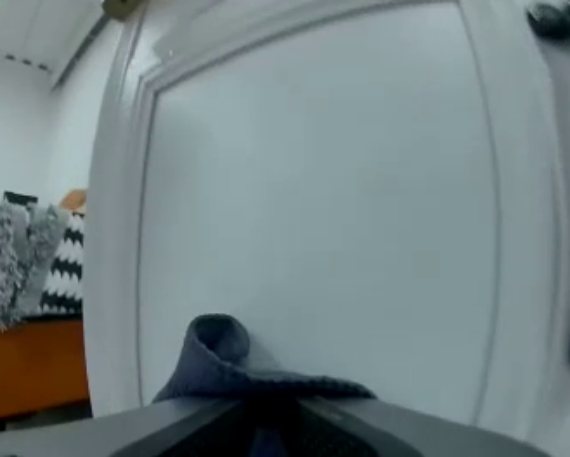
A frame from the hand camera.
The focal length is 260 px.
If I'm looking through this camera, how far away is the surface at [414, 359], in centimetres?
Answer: 7.5 centimetres.
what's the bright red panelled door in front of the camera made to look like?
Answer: it's white or pale grey, not red
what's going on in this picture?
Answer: a gripper holds a dark bluish-grey cloth in front of a pale panelled door, with some patterned and shaggy fabrics above something orange off to the left.
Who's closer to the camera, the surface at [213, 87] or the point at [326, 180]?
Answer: The point at [326, 180].
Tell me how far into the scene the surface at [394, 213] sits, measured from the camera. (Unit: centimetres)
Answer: 8.5 centimetres.
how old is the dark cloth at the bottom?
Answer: i can't tell its age from a photo.
